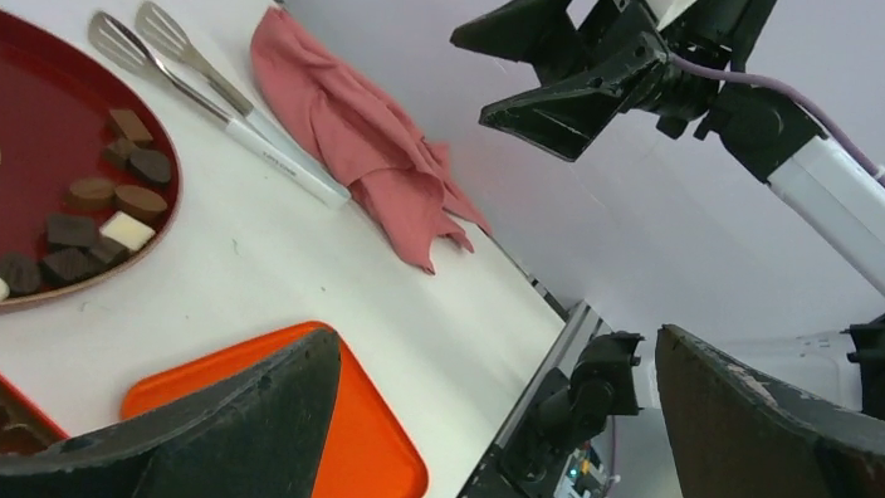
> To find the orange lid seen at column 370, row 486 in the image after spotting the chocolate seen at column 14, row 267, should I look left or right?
Right.
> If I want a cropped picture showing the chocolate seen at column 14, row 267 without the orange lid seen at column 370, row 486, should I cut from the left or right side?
Right.
